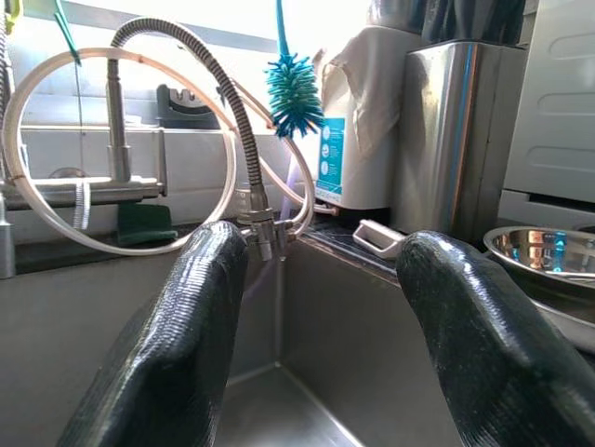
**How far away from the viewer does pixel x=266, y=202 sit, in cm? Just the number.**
38

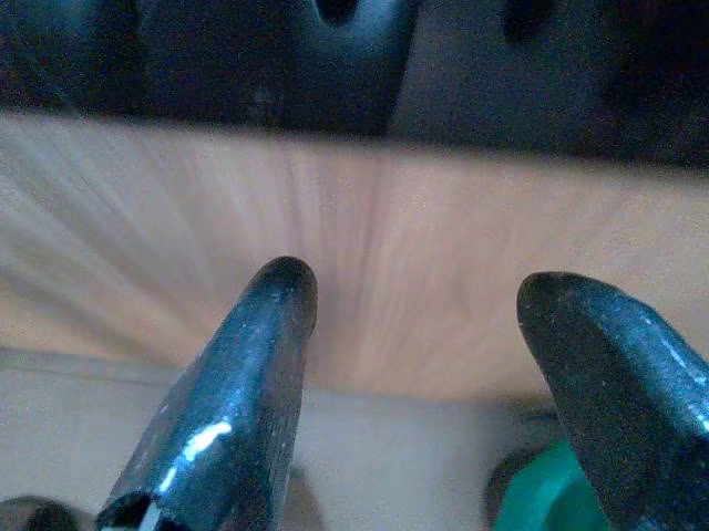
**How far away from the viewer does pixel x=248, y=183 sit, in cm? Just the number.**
19

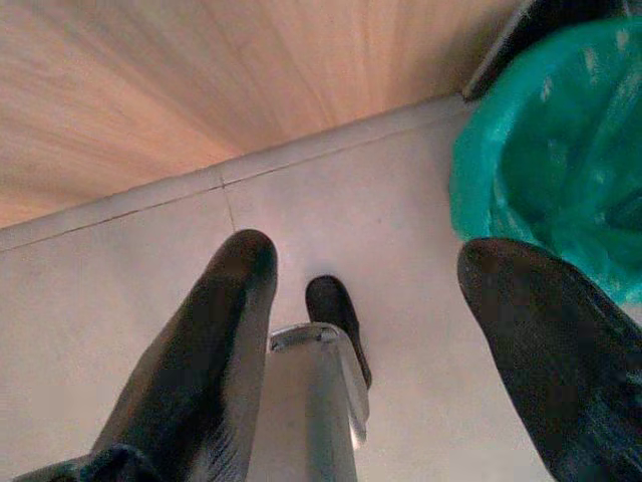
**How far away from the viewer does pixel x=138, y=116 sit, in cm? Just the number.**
41

